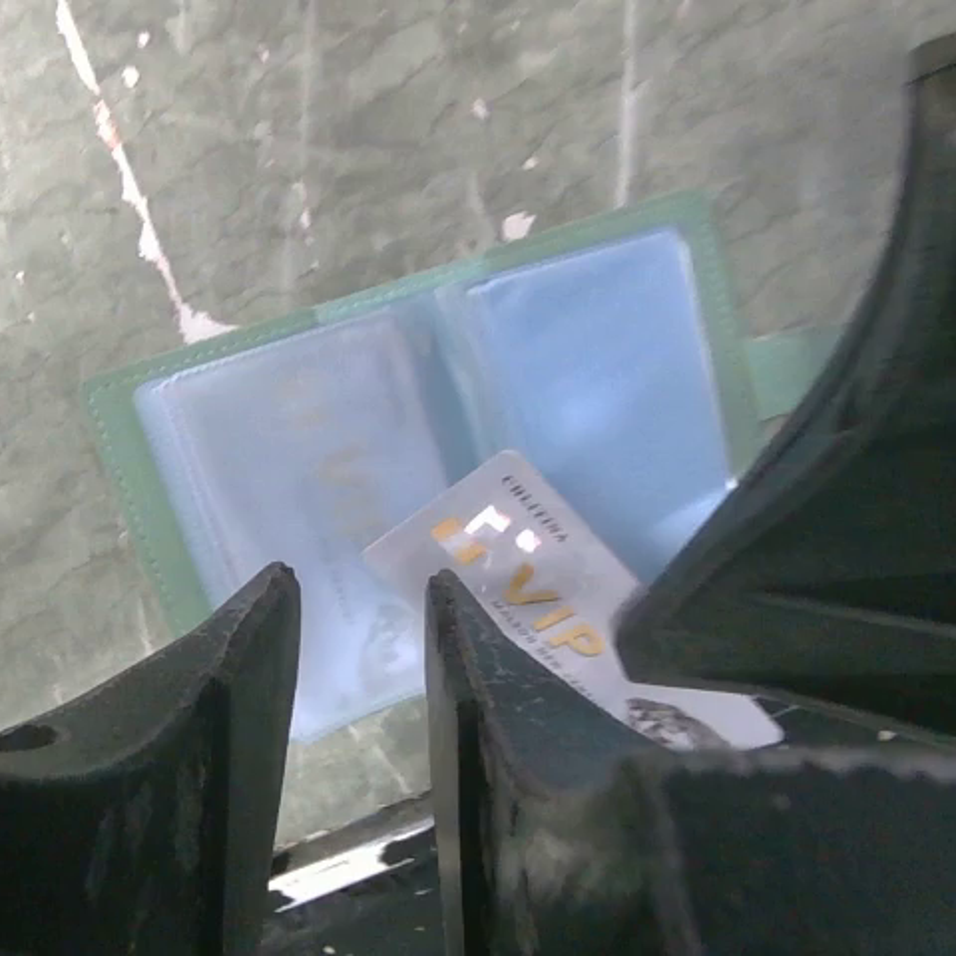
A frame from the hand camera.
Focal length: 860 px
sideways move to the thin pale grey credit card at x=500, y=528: Right: 29 millimeters
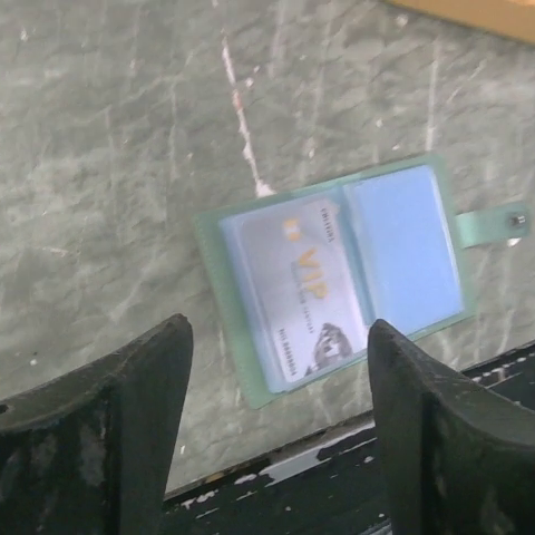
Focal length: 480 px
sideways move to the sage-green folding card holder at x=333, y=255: Right: 24 millimeters
